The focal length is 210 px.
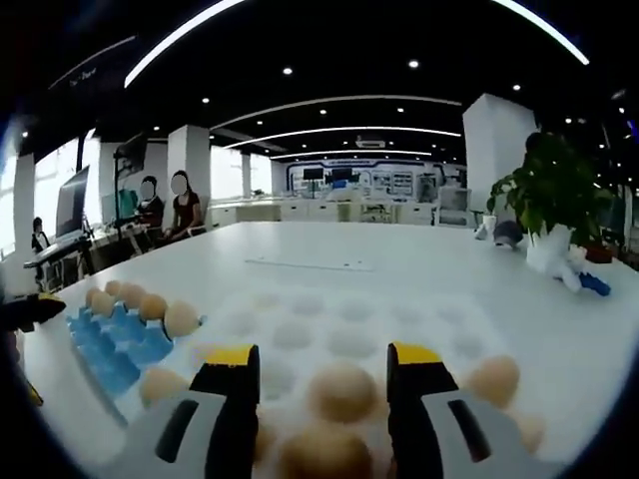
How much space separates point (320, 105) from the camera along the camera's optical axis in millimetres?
3839

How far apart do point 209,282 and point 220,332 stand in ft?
0.745

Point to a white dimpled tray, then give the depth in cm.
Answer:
[348, 319], 20.3 cm

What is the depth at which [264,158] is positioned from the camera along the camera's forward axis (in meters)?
6.074

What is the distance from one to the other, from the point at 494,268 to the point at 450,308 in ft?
1.035

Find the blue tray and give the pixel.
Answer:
[115, 348]

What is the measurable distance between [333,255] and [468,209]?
2819mm

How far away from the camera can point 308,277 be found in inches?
15.35

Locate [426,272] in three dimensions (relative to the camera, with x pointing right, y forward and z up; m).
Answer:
(0.210, 0.389, -0.050)

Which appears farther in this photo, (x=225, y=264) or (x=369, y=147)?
(x=369, y=147)

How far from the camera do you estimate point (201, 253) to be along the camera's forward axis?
55.3 centimetres

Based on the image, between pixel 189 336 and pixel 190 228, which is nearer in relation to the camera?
pixel 189 336

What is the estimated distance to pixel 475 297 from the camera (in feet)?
0.899

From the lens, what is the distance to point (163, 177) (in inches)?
157.24

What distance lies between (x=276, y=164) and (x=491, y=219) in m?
6.556

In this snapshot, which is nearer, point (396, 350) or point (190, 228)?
point (396, 350)

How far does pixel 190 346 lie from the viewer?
14.6 cm

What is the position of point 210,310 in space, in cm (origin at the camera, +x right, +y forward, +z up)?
(-16.6, 26.9, -9.2)

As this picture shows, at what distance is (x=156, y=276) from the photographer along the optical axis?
37.5cm
